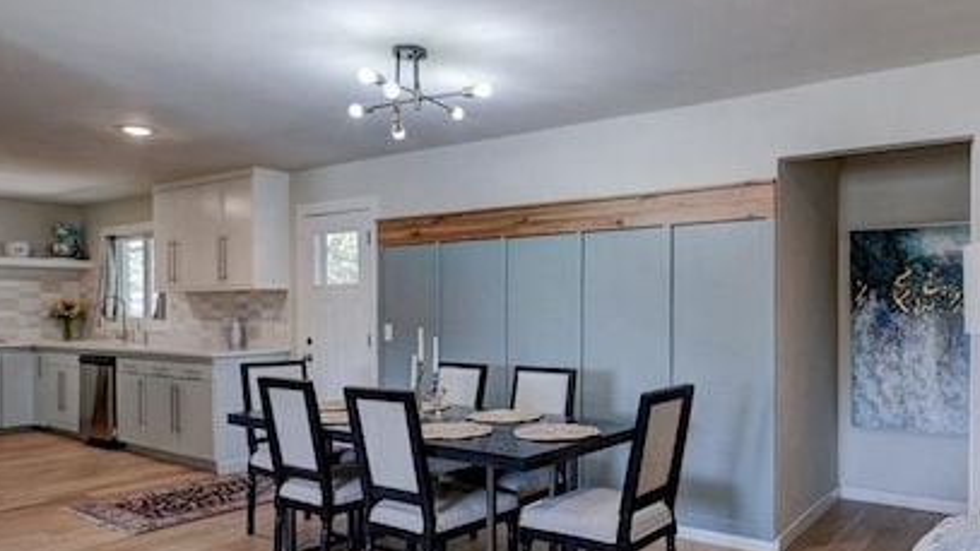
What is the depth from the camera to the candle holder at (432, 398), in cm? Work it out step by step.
Edges: (425, 373), (438, 420)
True size across the view ~ 24.5 cm
Size in pixels = sqrt((438 - 425)**2 + (420 - 373)**2) = 49 px
Focal length ~ 750 px
Depth = focal length * true size / size in pixels = 750 * 24.5 / 49 = 375.0 cm
